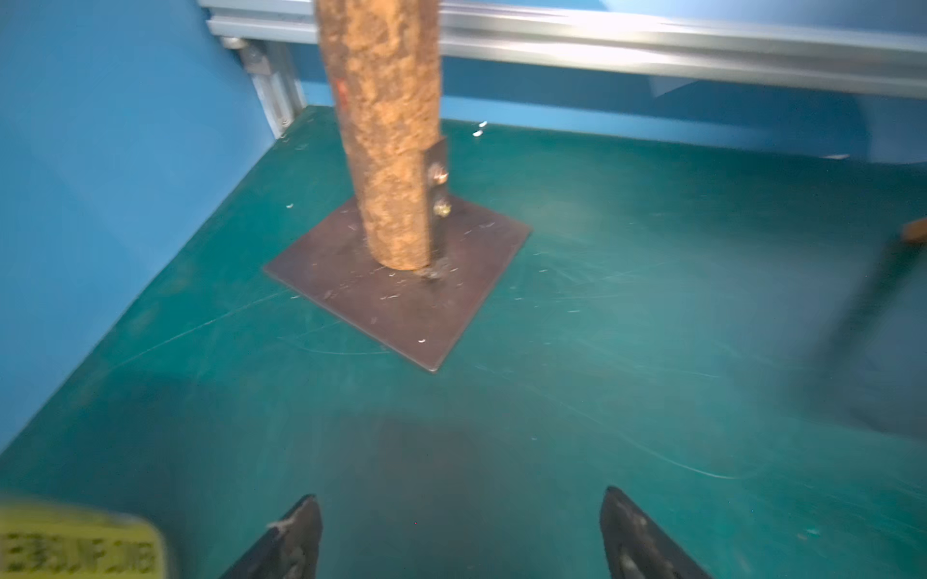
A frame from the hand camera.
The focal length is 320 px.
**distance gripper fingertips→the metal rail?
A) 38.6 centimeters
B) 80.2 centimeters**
A)

